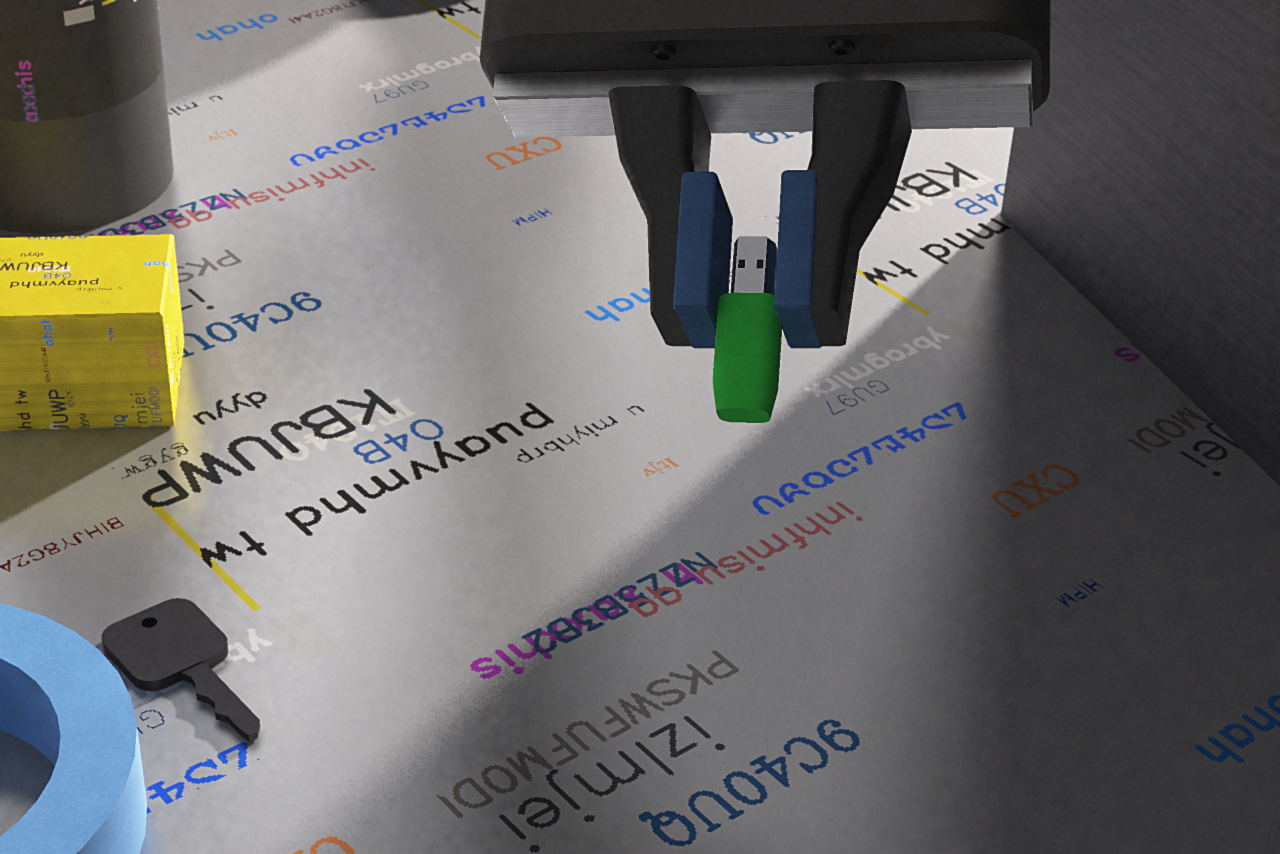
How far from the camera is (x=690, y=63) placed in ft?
1.381

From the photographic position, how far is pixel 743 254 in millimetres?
413

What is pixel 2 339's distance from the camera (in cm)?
59.2

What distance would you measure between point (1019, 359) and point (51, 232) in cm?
30.8

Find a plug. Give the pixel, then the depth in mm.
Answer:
(748, 336), 406 mm

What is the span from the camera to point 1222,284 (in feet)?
2.031

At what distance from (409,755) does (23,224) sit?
0.273 metres

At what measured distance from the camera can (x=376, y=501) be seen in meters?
0.590

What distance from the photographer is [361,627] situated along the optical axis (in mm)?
548

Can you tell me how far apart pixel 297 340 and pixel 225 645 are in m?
0.142

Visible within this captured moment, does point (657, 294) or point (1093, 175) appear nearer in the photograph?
point (657, 294)

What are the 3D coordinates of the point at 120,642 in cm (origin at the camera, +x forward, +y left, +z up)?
(53.5, 12.7, -5.3)

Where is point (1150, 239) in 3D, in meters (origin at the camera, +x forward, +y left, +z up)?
(0.649, -0.152, 0.056)

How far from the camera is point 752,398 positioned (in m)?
0.403

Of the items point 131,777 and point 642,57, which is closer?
point 642,57

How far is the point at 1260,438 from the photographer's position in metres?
0.616

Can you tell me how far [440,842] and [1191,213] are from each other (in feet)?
0.951

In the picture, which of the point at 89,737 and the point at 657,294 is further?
the point at 89,737
